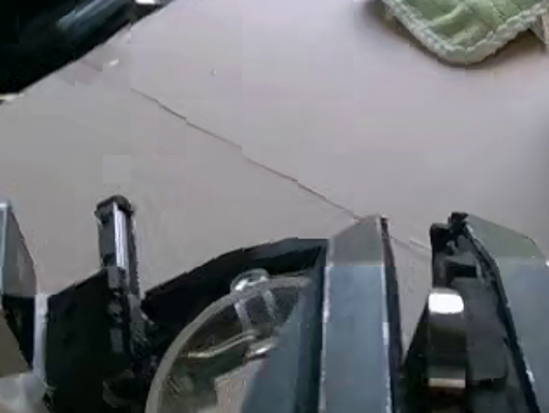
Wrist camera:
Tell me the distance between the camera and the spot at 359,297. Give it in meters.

0.076m

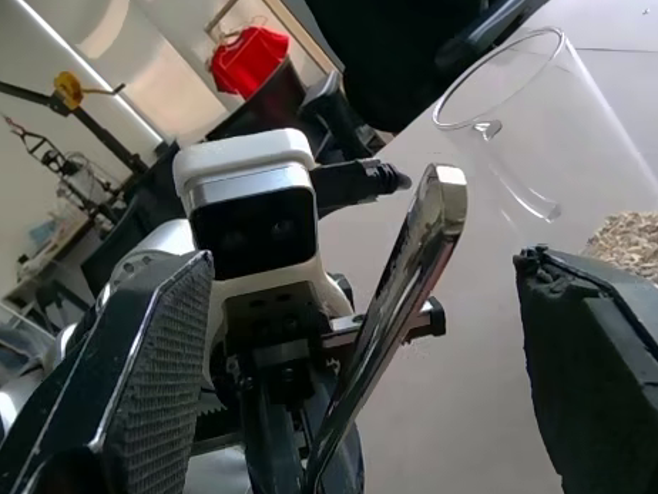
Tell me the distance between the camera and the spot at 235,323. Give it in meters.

0.201m

